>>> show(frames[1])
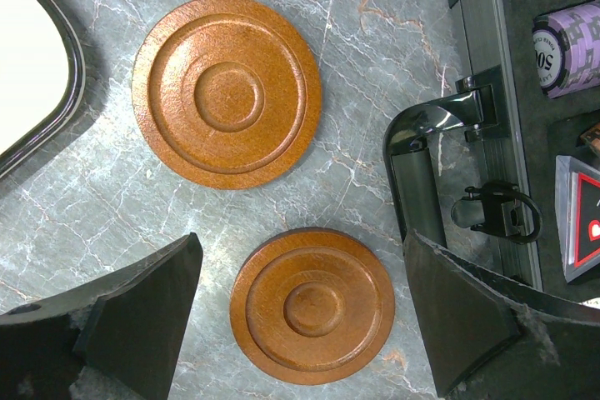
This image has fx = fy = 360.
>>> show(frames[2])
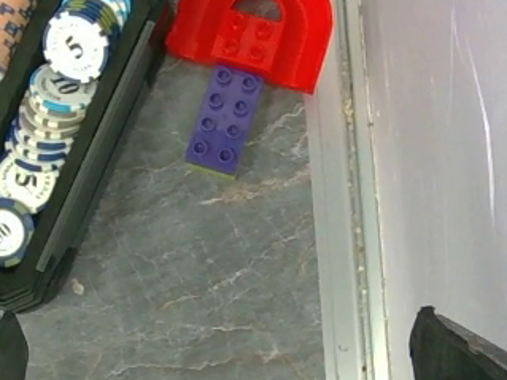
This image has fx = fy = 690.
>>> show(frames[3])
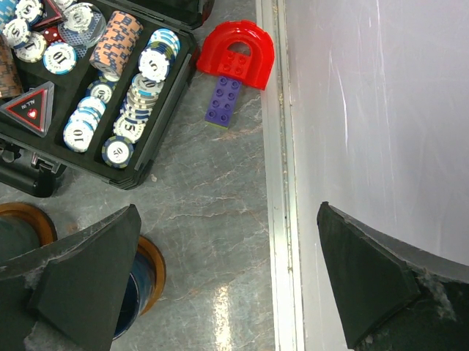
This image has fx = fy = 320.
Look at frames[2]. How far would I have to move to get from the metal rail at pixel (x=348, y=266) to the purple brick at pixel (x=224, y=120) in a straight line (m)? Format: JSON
{"estimate_m": 0.118}
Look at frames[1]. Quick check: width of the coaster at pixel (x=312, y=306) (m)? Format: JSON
{"estimate_m": 0.108}
